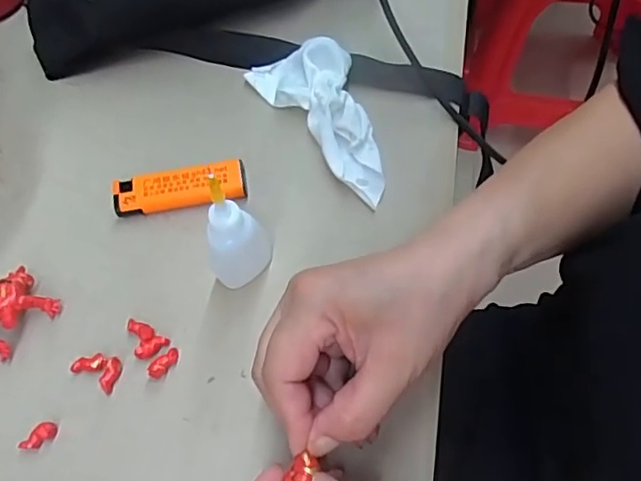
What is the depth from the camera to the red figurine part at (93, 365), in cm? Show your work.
Opposite edges: (71, 364), (112, 391)
Real size across the line of sight ≈ 2.7 cm
Apparent size = √((112 − 71)² + (391 − 364)²) = 49 px
Focal length ≈ 570 px
Distance from the camera = focal length × real size ÷ apparent size = 570 × 2.7 ÷ 49 = 31.4 cm
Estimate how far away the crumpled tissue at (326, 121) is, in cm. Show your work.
Opposite edges: (248, 71), (376, 208)
Real size across the line of sight ≈ 12.2 cm
Apparent size = √((376 − 248)² + (208 − 71)²) = 187 px
Distance from the camera = focal length × real size ÷ apparent size = 570 × 12.2 ÷ 187 = 37.2 cm
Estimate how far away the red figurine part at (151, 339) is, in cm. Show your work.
Opposite edges: (130, 318), (168, 346)
Real size across the line of sight ≈ 2.6 cm
Apparent size = √((168 − 130)² + (346 − 318)²) = 47 px
Distance from the camera = focal length × real size ÷ apparent size = 570 × 2.6 ÷ 47 = 31.5 cm
